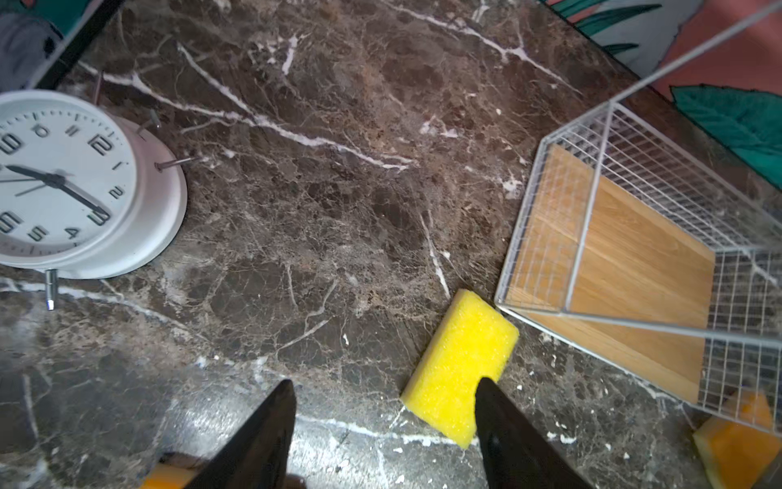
Operator: Of two statements, 'the white alarm clock is left of the centre' and 'the white alarm clock is right of the centre', which is true, the first or the second? Format: JSON
Robot: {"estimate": "the first"}
Operator: To help someone find the yellow sponge, should I tell them to look left of the white alarm clock in the image? Format: JSON
Robot: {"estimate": "no"}
Operator: With y pointing up, when moving the mouse from the white alarm clock to the yellow sponge, is the vertical offset negative or positive? Format: JSON
Robot: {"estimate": "negative"}
Operator: If the gripper and the yellow sponge were listed in the camera's left-to-right order, would the yellow sponge come last? Format: JSON
Robot: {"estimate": "yes"}
